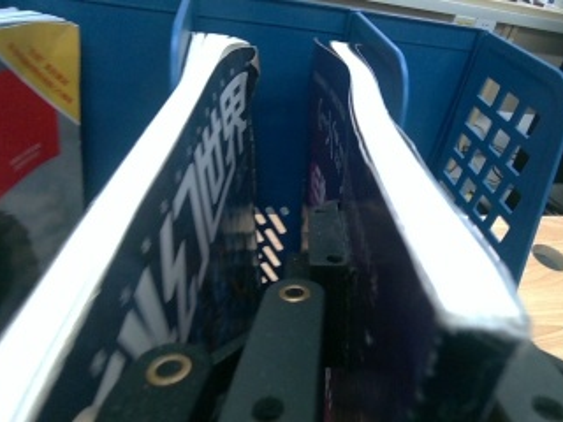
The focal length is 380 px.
(1) quick q: the spot at [495, 118] farther from cam than the spot at [176, 109]?
[A] No [B] Yes
Solution: B
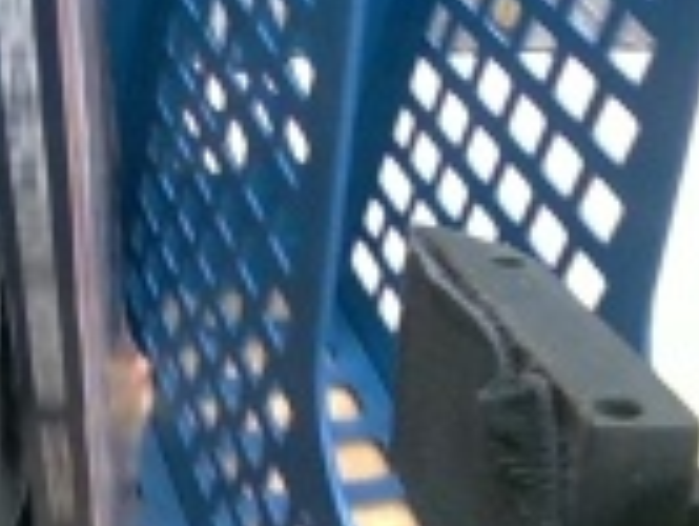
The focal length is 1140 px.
(2) quick q: the spot at [386, 207] farther from cam than the spot at [249, 465]?
[A] No [B] Yes
Solution: B
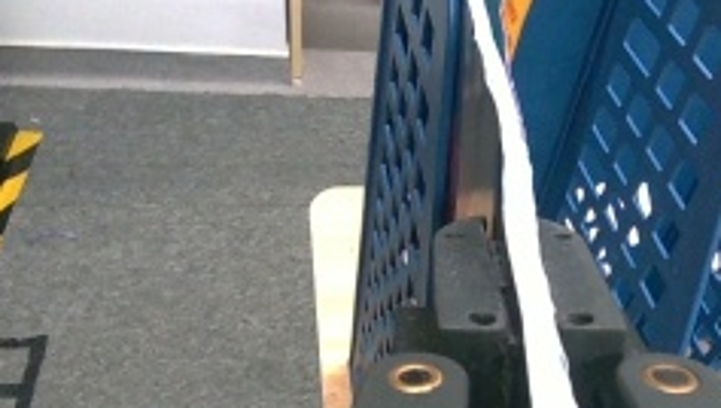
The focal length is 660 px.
(3) quick q: the spot at [86, 187] farther from cam than the spot at [366, 114]?
[A] No [B] Yes
Solution: A
